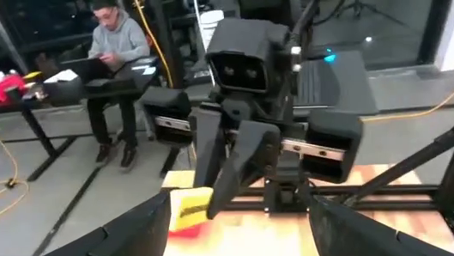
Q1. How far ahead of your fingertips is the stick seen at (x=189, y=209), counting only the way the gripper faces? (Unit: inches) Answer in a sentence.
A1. The along-axis distance from the fingertips to the stick seen at (x=189, y=209) works out to 2.5 in.

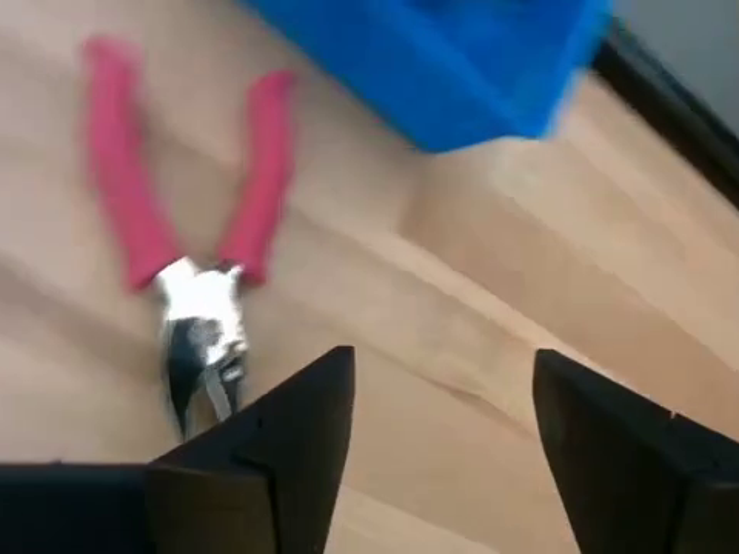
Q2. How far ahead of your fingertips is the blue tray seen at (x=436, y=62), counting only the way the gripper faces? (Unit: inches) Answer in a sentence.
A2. The along-axis distance from the fingertips to the blue tray seen at (x=436, y=62) works out to 3.3 in.

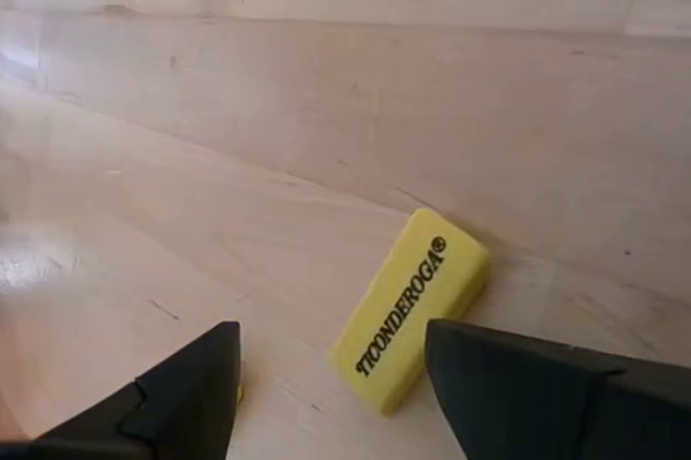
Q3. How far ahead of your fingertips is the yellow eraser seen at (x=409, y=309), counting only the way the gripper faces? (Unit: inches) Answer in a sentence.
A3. The along-axis distance from the fingertips to the yellow eraser seen at (x=409, y=309) works out to 0.4 in.

